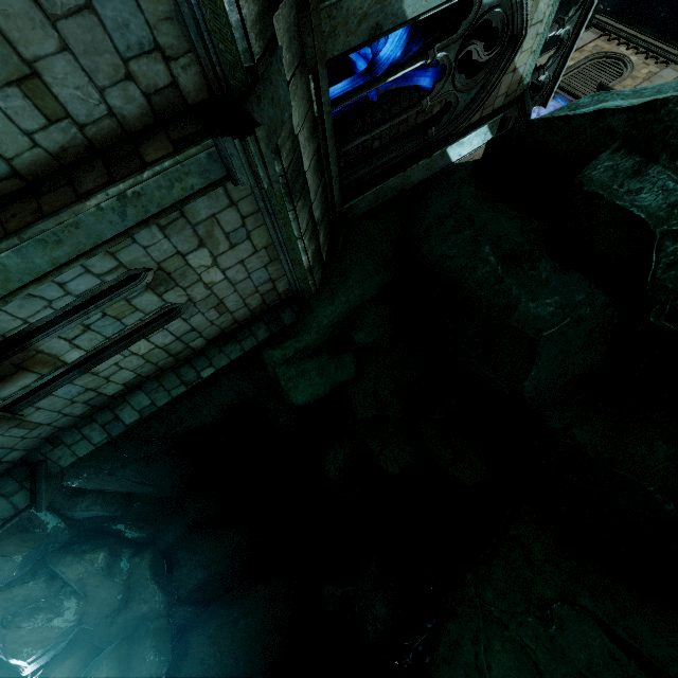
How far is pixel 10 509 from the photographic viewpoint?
20.6ft

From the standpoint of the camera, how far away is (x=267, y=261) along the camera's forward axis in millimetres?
5938

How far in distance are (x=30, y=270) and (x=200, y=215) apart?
6.39 feet

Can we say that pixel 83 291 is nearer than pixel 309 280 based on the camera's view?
Yes

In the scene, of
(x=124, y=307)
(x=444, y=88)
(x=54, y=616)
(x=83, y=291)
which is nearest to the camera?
(x=83, y=291)

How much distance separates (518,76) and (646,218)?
563 centimetres

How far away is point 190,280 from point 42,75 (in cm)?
280

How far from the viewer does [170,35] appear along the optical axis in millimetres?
2979

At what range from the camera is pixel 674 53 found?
47.6ft

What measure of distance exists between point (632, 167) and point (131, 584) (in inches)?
707

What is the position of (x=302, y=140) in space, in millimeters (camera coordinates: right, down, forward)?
(-512, -2783, 4750)

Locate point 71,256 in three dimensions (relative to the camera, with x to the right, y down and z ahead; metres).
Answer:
(-2.68, -0.82, 3.39)

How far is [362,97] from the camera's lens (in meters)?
8.58

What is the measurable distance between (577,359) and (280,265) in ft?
15.8

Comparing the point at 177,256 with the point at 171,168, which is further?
the point at 177,256

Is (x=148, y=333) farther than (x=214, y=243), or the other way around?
(x=148, y=333)

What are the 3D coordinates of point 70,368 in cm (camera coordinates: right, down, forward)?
(-427, 46, 539)

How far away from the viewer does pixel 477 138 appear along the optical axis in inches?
306

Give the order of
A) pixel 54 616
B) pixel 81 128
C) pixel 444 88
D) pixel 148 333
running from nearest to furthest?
pixel 81 128 < pixel 148 333 < pixel 444 88 < pixel 54 616

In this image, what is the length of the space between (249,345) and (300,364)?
3.80 ft

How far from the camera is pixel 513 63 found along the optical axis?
22.5ft

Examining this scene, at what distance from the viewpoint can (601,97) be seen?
18.9 feet

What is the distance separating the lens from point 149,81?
3143mm
